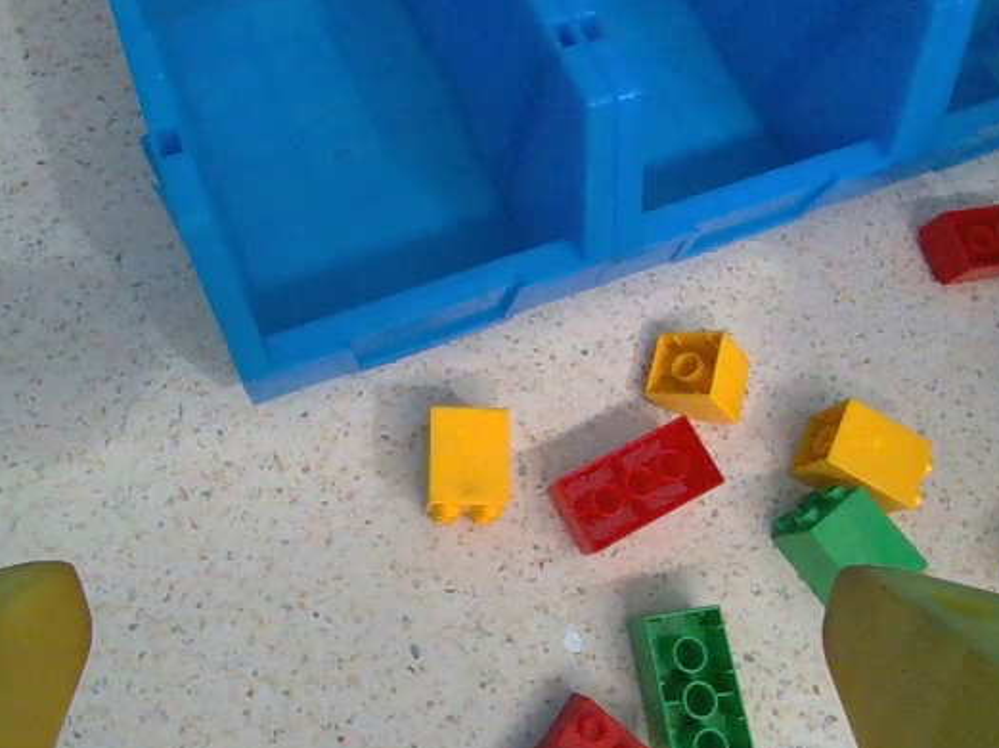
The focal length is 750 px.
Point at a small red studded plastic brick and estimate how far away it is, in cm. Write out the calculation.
Pixel: (661, 471)
Opposite edges: (567, 522), (703, 448)
Size in pixels = sqrt((703 - 567)**2 + (522 - 448)**2) = 155 px
Actual size ~ 6.6 cm
Depth = focal length * actual size / size in pixels = 750 * 6.6 / 155 = 31.9 cm
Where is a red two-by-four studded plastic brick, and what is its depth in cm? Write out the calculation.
Pixel: (992, 242)
Opposite edges: (984, 207), (994, 279)
Size in pixels = sqrt((994 - 984)**2 + (279 - 207)**2) = 73 px
Actual size ~ 3.6 cm
Depth = focal length * actual size / size in pixels = 750 * 3.6 / 73 = 37.0 cm
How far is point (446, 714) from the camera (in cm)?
28.5
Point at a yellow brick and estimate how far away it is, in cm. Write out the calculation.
Pixel: (469, 439)
Opposite edges: (468, 512), (472, 407)
Size in pixels = sqrt((472 - 468)**2 + (512 - 407)**2) = 105 px
Actual size ~ 4.1 cm
Depth = focal length * actual size / size in pixels = 750 * 4.1 / 105 = 29.3 cm
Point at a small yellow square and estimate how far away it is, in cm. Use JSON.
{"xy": [852, 446], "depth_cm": 30.5}
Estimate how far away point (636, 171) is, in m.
0.277
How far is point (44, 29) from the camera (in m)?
0.381
